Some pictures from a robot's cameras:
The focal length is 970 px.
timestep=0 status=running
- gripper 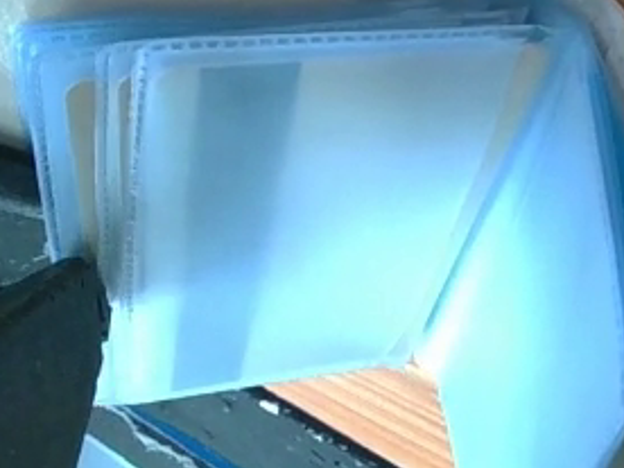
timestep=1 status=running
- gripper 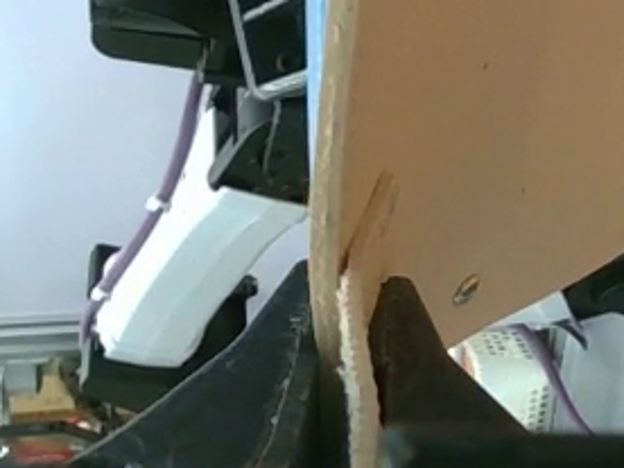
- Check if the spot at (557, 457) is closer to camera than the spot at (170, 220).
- Yes
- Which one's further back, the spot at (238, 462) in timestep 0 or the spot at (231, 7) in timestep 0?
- The spot at (238, 462) in timestep 0
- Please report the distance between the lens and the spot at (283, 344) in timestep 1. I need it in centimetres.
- 11.1 cm
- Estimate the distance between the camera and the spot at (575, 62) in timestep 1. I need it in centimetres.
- 16.7 cm
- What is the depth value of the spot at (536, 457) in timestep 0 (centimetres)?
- 13.4 cm
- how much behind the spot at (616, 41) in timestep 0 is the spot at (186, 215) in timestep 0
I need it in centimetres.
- 3.0 cm
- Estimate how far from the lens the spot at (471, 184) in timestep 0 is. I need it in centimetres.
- 13.8 cm
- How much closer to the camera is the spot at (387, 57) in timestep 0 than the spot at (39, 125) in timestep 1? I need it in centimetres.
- 72.2 cm
